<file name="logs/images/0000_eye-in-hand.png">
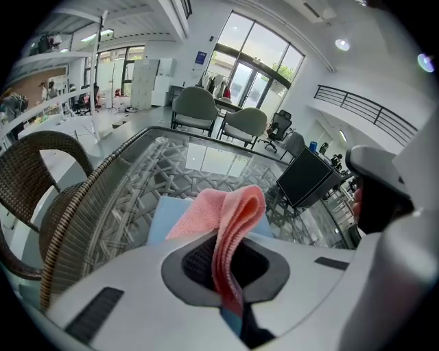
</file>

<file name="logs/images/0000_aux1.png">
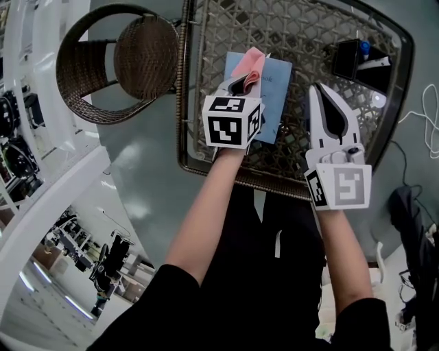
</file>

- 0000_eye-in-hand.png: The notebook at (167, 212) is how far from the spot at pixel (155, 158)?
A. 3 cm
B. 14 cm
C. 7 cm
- B.
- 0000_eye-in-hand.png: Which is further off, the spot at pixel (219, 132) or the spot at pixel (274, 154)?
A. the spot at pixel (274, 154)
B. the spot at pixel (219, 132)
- A.
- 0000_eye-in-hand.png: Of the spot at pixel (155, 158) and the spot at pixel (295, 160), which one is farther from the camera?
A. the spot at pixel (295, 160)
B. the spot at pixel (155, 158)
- A.
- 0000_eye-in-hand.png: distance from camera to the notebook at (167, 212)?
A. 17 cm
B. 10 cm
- B.
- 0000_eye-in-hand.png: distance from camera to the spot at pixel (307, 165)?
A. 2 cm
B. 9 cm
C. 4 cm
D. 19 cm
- D.
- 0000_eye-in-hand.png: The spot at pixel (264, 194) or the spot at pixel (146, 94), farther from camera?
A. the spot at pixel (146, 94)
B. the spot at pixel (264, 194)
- A.
